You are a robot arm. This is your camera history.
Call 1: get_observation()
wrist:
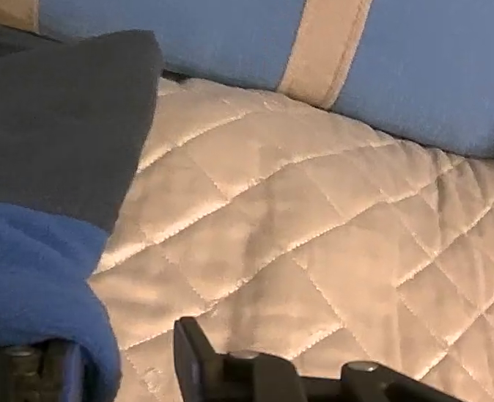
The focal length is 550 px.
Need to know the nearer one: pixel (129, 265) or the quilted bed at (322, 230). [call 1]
Pixel (129, 265)
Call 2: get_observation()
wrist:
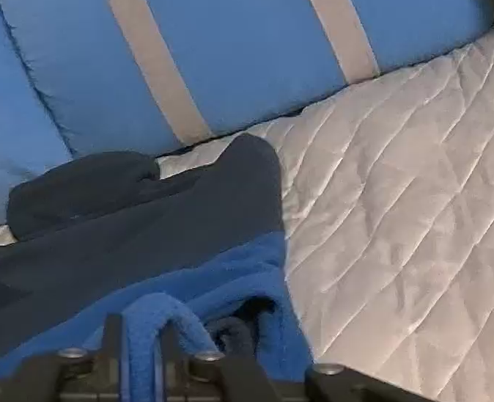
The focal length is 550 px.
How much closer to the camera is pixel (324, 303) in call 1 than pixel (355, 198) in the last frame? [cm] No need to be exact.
24 centimetres
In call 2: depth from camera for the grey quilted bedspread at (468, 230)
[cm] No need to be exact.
About 41 centimetres
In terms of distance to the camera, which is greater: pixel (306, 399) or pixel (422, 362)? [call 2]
Pixel (422, 362)
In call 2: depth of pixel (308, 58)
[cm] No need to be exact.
About 61 centimetres
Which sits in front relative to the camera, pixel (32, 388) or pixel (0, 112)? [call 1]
Pixel (32, 388)
